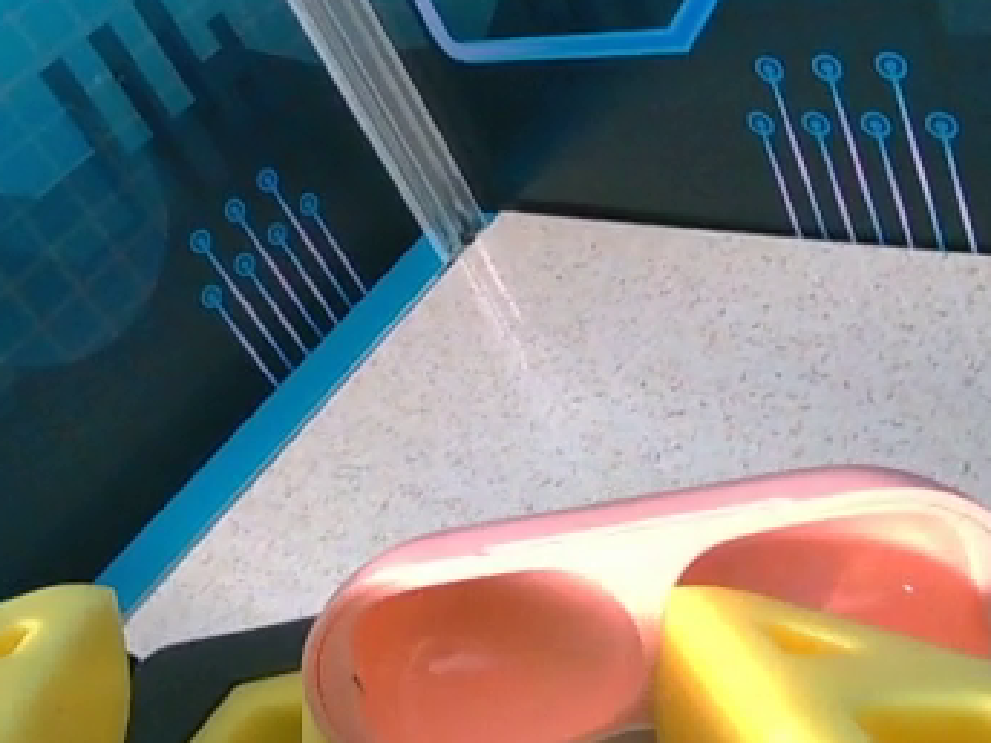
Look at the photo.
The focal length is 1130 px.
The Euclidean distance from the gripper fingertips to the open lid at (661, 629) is 2.2 centimeters.
